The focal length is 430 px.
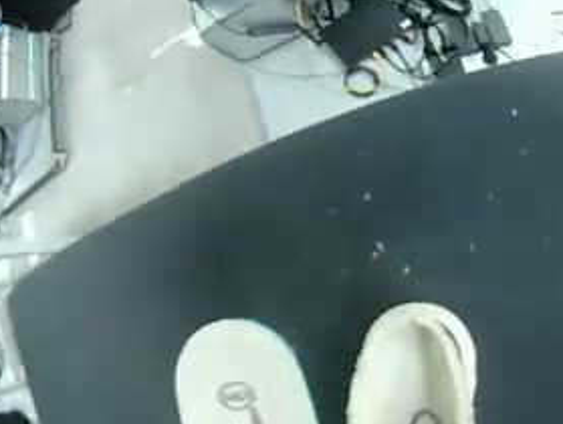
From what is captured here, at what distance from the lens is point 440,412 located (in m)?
0.255

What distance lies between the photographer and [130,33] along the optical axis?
1.538 meters

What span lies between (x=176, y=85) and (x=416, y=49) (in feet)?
2.634

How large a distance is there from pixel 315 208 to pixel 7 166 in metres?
2.063

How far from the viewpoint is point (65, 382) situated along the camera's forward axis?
1.567 ft

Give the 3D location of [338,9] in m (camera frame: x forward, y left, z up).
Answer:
(0.994, -0.144, 0.525)

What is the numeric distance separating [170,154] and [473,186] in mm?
1229

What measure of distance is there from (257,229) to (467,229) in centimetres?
16.3

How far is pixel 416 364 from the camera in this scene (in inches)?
10.34

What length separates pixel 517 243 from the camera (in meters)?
0.253

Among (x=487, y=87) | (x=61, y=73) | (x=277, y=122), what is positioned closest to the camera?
(x=487, y=87)

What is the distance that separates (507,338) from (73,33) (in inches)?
82.81

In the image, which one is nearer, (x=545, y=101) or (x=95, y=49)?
(x=545, y=101)

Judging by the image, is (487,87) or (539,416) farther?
(487,87)

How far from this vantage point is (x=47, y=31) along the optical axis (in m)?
1.795

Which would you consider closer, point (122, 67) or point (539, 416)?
point (539, 416)

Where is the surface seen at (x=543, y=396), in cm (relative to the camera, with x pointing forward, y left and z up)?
(23.1, -18.2, -11.1)

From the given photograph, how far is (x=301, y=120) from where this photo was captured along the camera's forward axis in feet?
3.515

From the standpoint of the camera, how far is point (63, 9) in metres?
1.746

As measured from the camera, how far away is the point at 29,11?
5.371 feet

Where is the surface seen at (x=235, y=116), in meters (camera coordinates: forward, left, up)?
(1.260, 0.133, 0.292)

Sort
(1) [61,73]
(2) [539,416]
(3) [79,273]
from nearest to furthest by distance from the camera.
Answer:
(2) [539,416], (3) [79,273], (1) [61,73]

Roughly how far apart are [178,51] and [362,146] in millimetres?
1276
